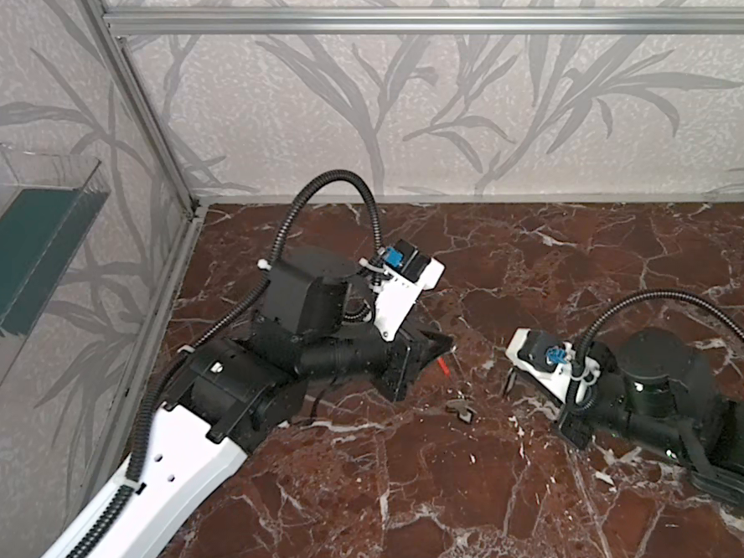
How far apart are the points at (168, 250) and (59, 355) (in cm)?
36.8
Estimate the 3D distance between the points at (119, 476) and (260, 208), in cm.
86.6
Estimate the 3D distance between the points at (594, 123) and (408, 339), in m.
0.73
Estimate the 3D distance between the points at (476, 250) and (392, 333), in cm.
59.2
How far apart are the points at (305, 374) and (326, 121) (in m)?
0.73
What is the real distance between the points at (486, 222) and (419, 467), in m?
0.50
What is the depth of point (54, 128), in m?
0.89
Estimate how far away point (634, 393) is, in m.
0.52
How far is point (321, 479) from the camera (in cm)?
88.4
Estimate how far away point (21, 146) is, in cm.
81.9
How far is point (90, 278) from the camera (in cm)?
97.2
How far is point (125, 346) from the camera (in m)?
1.06
